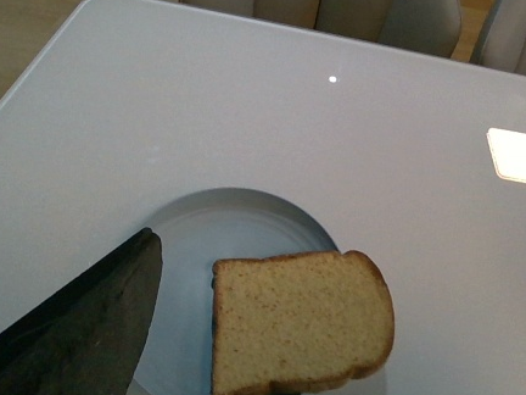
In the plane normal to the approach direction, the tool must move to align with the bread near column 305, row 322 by 1.5 cm to the left and 23.7 cm down.
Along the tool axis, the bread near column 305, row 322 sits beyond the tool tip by 18.0 cm.
